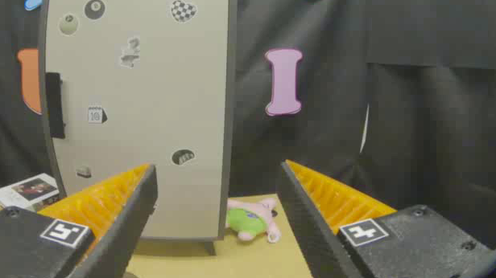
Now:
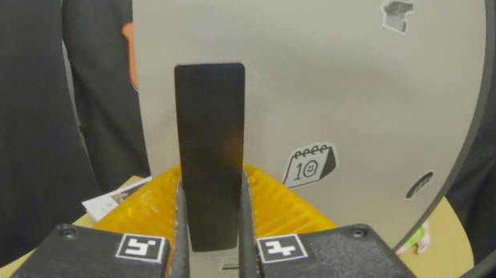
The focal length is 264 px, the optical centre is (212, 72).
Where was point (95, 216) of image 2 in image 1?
out of view
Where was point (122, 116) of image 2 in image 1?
[14, 126]
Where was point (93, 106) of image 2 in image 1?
out of view
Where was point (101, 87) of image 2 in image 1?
out of view
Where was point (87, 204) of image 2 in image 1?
out of view
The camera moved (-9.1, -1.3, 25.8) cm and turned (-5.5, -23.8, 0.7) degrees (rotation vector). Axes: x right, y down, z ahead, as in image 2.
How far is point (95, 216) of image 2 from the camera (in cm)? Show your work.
Match in image 1: out of view, so can't triangulate
Depth by eye ~ 51.8 cm
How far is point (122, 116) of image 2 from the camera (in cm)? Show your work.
Match in image 1: (14, 126)
Lens distortion: too large to triangulate
Depth by eye ~ 90.5 cm
